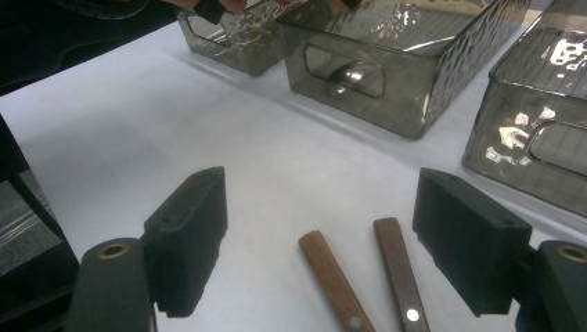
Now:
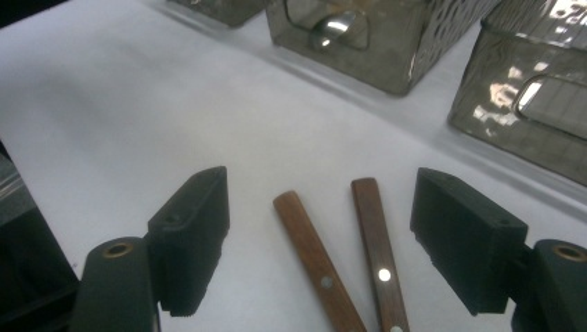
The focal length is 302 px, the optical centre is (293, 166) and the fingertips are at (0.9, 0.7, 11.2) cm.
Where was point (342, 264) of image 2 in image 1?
[369, 305]
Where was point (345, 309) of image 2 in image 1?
out of view
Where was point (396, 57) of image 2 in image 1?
[410, 103]
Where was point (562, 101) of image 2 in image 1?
[571, 145]
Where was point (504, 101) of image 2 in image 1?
[515, 144]
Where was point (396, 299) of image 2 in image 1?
out of view
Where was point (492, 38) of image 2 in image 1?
[499, 87]
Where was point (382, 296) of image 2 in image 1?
out of view
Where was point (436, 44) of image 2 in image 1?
[446, 92]
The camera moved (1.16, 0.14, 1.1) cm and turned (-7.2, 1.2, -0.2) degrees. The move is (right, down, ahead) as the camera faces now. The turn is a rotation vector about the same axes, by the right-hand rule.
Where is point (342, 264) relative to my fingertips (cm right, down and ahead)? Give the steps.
In image 1: (369, 305)
Lens distortion: small
Corrected for the turn = (369, 305) rotated by (7.2, -1.2, 0.2) degrees = (358, 261)
Disparity in x = 358 − 342 = 16 px
Pixels from centre = 358 − 293 = 65 px
Depth = (focal length × move right − pixels from centre × move ahead) / disparity = (302 × 1.16 − 65 × 1.1) / 16 = (350.32 − 71.5) / 16 = 278.82 / 16 = 17.4 cm
Right of the camera = (x − centre x) × depth / focal length = (342 − 293) × 17.4 / 302 = 2.8 cm
Down from the camera = (y − centre y) × depth / focal length = (264 − 166) × 17.4 / 302 = 5.6 cm
From the fingertips = (right, down, depth) − fingertips = (2.8, 5.6, 17.4) − (0.9, 0.7, 11.2) = (1.9, 4.9, 6.2) cm
Would the fingertips close on that exact spot? no
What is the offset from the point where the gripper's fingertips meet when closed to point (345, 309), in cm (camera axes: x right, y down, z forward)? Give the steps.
In image 1: out of view, so can't triangulate
Depth by eye ≈ 14.8 cm
Right of the camera = (x − centre x) × depth / focal length = (345 − 293) × 14.8 / 302 = 2.5 cm
Down from the camera = (y − centre y) × depth / focal length = (309 − 166) × 14.8 / 302 = 7.0 cm
From the fingertips = (right, down, depth) − fingertips = (2.5, 7.0, 14.8) − (0.9, 0.7, 11.2) = (1.6, 6.3, 3.6) cm
Would the fingertips close on that exact spot? no
